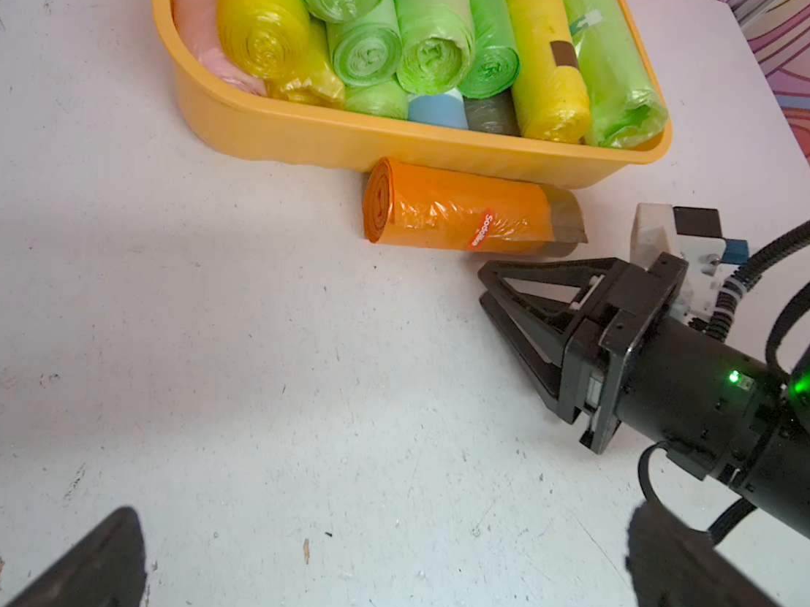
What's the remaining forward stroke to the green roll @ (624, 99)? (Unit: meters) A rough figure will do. Approx. 0.26 m.
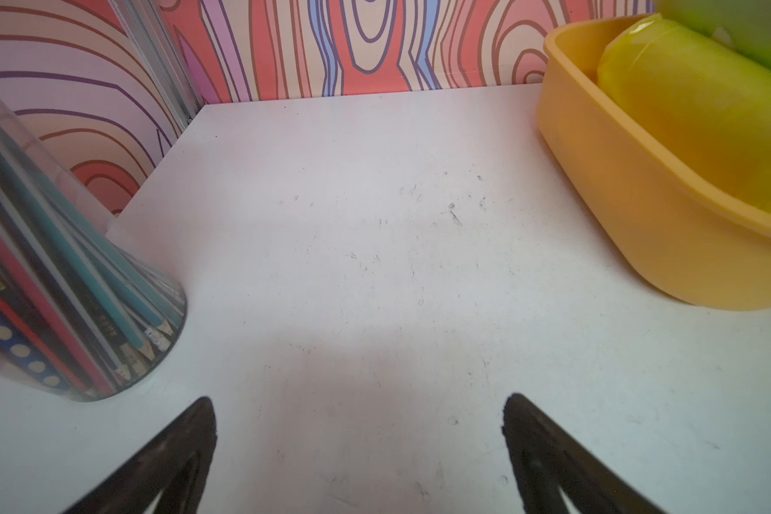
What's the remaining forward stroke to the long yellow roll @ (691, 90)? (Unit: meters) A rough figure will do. Approx. 0.11 m.
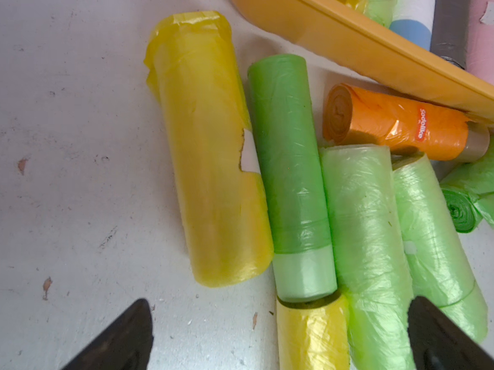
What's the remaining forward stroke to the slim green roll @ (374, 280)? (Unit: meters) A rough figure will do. Approx. 0.06 m.
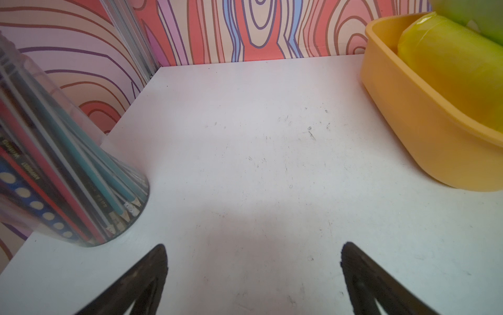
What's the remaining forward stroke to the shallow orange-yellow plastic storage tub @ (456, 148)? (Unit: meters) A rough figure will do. Approx. 0.06 m.
